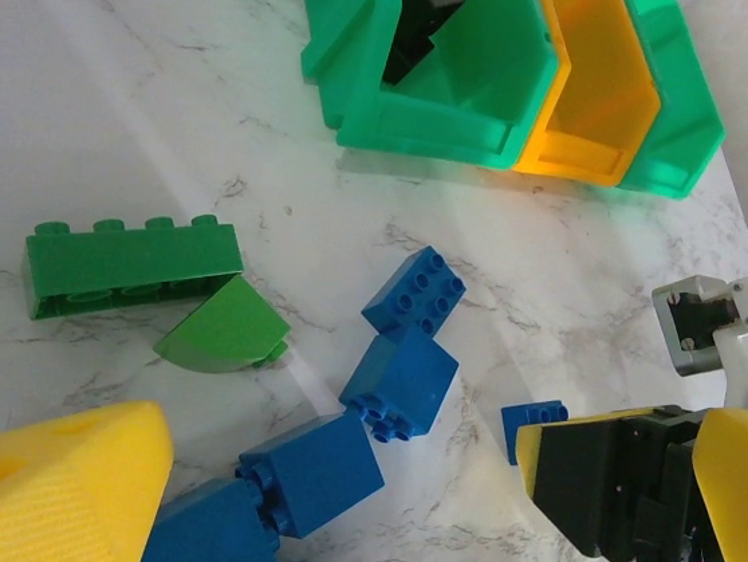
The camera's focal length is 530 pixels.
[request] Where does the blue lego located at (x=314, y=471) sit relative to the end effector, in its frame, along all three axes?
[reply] left: 1.7 inches; down: 3.2 inches; forward: 2.3 inches
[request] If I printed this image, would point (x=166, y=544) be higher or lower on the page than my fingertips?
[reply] lower
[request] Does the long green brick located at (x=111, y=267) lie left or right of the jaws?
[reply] left
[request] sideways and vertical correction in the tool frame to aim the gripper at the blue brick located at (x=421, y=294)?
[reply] left: 0.3 inches; down: 2.6 inches
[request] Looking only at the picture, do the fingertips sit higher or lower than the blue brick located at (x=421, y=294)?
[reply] lower
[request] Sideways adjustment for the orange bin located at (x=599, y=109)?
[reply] right: 4.9 inches
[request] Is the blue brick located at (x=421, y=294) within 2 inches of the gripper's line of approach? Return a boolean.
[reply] false
